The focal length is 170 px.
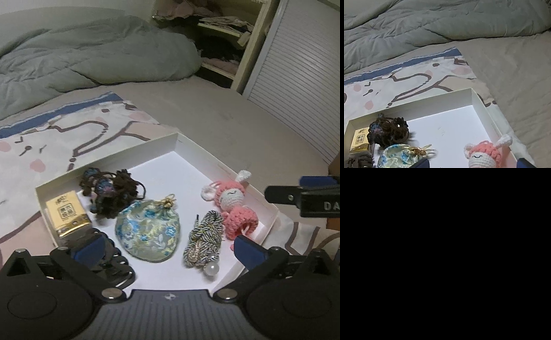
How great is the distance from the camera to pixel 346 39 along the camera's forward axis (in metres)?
0.813

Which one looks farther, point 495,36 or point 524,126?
point 495,36

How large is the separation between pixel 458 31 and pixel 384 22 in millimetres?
432

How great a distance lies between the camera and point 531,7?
84.8cm

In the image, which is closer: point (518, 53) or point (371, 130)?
point (371, 130)

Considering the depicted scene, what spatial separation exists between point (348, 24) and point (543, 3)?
1179 millimetres

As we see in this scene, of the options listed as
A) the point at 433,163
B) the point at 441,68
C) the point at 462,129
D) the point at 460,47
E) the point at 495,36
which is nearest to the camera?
the point at 433,163

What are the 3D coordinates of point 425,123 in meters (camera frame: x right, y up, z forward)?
(-0.051, -0.088, 0.382)

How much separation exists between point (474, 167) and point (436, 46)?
0.649 meters

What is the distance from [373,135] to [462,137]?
0.601 ft

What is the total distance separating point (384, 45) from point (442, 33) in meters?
0.275

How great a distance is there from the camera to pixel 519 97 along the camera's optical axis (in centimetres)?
44.9

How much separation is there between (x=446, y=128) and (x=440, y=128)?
15 mm

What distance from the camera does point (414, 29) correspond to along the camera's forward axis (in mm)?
789

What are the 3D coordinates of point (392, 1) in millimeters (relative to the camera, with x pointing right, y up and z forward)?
(-370, 551, 1001)

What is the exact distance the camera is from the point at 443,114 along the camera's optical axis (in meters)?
0.400

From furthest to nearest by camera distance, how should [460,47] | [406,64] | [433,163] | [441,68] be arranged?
[460,47] > [406,64] > [441,68] > [433,163]

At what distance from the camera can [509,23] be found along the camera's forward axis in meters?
0.838

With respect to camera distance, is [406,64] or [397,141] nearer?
[397,141]

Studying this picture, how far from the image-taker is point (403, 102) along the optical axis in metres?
0.455

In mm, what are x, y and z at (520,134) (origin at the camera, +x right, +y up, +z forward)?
(162, -110, 344)

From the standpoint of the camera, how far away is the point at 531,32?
851 millimetres

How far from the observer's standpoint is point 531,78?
0.515 meters
